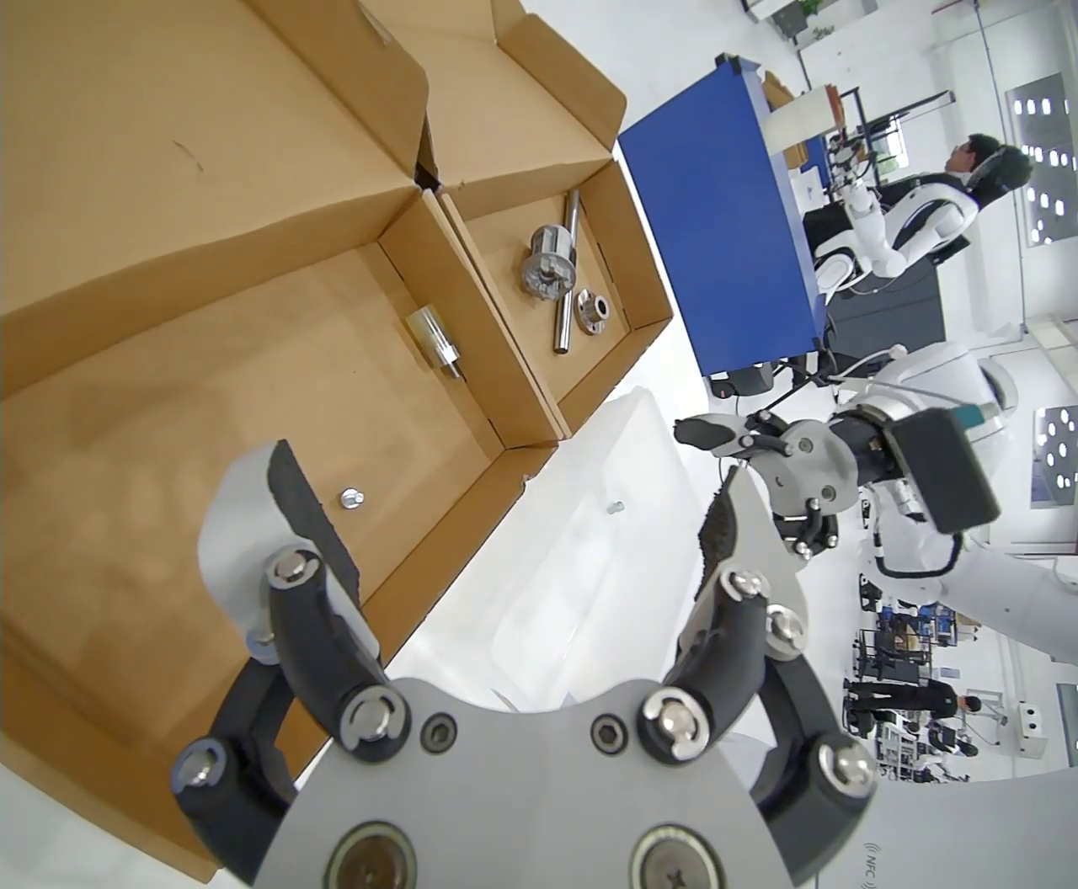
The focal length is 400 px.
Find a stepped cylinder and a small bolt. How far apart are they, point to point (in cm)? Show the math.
Stepped cylinder: pixel (434, 339), depth ≈ 31.0 cm
Small bolt: pixel (349, 500), depth ≈ 26.0 cm
Offset across the image ≈ 12.6 cm
Depth offset = 31.0 - 26.0 = 5.0 cm
Distance = √(offset across the image² + depth offset²) = √(12.6² + 5.0²) = 13.6 cm
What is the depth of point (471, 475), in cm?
34.7
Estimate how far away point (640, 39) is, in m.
2.406
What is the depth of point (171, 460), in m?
0.202
